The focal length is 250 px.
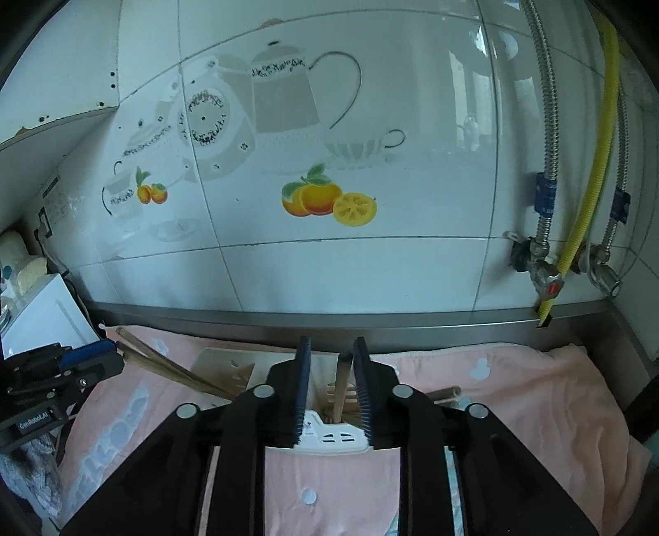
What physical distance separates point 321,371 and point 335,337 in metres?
0.082

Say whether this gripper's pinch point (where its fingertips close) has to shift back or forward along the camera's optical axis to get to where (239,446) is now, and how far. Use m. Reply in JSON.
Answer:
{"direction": "back", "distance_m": 0.075}

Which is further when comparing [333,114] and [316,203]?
[316,203]

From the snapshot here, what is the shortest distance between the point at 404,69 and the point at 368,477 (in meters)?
0.446

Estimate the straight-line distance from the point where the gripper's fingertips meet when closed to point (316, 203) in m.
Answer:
0.175

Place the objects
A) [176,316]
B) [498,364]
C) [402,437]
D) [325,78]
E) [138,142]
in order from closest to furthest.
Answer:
[402,437] < [325,78] < [138,142] < [498,364] < [176,316]

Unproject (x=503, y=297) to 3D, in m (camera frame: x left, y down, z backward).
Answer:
(-0.238, 0.024, -0.286)

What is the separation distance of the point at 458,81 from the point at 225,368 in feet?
1.311

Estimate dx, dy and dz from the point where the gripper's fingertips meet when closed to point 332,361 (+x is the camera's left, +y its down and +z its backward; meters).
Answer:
(-0.002, 0.047, -0.123)

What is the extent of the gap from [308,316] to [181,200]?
0.766 feet

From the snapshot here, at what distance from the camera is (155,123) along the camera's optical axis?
215 millimetres

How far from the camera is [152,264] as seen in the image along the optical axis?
34.6 centimetres

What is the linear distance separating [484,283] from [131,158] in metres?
0.508

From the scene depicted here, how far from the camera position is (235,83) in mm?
190

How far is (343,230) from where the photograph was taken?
27.2 centimetres

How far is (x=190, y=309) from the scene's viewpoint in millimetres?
387

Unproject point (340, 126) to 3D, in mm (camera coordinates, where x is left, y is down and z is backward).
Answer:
(-11, -146, -209)

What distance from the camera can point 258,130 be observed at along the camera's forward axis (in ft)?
0.719

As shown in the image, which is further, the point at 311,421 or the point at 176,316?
the point at 176,316

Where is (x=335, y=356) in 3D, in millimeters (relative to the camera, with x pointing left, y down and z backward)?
(-7, 77, -250)

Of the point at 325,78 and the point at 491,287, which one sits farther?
the point at 491,287

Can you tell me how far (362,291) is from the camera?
12.38 inches

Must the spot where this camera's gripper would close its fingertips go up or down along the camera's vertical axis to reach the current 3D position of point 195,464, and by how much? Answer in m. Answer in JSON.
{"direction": "down", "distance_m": 0.016}

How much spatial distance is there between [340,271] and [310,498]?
0.950 feet

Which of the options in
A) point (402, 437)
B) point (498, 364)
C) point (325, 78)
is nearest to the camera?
point (402, 437)

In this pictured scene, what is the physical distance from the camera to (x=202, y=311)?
379 mm

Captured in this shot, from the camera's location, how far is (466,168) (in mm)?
210
